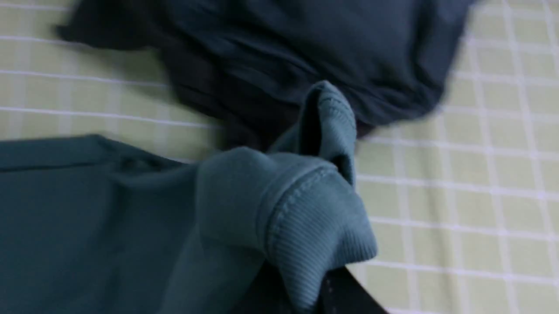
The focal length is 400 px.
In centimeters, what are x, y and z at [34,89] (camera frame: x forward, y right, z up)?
(41.9, -26.7, 7.9)

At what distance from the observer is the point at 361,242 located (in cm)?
9.3

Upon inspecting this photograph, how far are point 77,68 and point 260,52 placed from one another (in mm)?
217

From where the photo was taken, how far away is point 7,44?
1.402 ft

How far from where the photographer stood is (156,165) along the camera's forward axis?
373 millimetres

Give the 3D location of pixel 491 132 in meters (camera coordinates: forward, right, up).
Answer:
(0.407, 0.207, 0.032)

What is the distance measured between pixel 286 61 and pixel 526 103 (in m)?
0.265

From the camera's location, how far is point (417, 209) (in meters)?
0.385

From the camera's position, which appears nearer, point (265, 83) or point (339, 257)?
point (339, 257)

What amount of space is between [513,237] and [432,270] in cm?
8.6

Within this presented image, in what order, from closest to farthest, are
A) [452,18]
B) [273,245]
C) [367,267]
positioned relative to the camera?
[273,245] → [452,18] → [367,267]

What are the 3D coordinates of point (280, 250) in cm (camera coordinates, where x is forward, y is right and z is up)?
(8.6, -0.2, -1.9)

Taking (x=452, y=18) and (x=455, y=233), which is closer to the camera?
(x=452, y=18)

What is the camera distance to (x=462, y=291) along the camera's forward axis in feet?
1.202

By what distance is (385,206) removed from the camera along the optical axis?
15.16 inches

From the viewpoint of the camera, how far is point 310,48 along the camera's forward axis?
319 millimetres

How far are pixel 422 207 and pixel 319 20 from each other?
0.664ft

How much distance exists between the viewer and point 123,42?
0.397 meters

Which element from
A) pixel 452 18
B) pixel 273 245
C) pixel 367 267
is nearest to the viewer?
pixel 273 245

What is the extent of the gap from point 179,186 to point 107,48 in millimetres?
174

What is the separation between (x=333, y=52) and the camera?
320 millimetres

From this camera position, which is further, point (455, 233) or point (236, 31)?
point (455, 233)

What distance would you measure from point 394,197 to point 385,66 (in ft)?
0.423
